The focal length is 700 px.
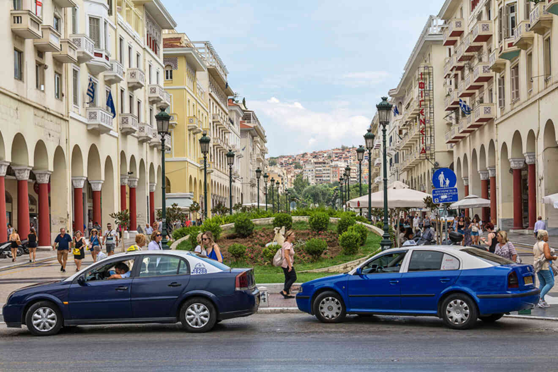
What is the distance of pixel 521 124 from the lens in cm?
3928

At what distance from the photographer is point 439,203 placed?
16.6 meters

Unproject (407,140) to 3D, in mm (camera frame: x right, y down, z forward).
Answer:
(14117, -4984, 76375)

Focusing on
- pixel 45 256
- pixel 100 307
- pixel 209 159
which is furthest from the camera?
pixel 209 159

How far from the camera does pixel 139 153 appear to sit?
5100cm

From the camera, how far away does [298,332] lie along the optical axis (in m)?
11.7

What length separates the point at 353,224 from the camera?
87.8 feet

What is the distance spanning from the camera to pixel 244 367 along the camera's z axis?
28.3ft

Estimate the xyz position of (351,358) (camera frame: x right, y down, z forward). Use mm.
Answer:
(951, 2273, 9188)

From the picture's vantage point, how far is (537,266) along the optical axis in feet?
44.7

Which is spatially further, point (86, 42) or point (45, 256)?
point (86, 42)

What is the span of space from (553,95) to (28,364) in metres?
29.9

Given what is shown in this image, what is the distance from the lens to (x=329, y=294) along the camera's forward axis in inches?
493

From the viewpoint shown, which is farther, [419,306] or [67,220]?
[67,220]

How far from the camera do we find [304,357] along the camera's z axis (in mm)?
9305

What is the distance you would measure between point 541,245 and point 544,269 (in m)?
0.57

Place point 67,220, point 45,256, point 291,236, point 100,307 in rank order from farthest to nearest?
point 67,220
point 45,256
point 291,236
point 100,307

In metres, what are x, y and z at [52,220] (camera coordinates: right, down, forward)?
(-11.90, 1.83, 36.59)

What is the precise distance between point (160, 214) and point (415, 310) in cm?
4172

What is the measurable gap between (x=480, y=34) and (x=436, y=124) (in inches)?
777

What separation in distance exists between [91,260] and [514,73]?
87.1 feet

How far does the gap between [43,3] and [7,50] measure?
496 centimetres
